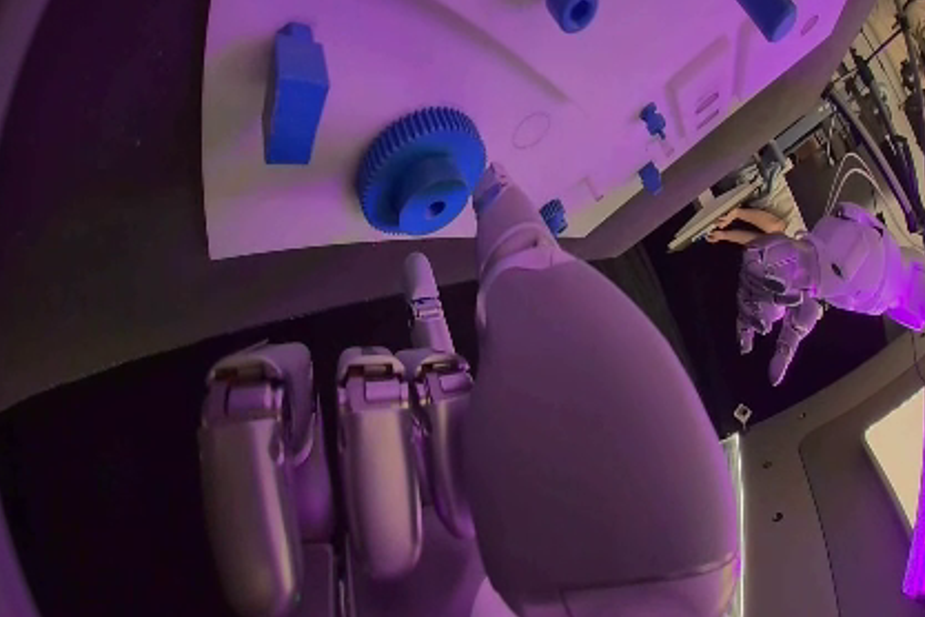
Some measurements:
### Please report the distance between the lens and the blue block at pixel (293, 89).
It's roughly 4.9 centimetres from the lens.

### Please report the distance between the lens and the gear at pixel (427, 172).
It's roughly 10.6 centimetres from the lens.

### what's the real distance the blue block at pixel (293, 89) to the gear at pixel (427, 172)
Somewhere around 6.1 centimetres.

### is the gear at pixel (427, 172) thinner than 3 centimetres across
No

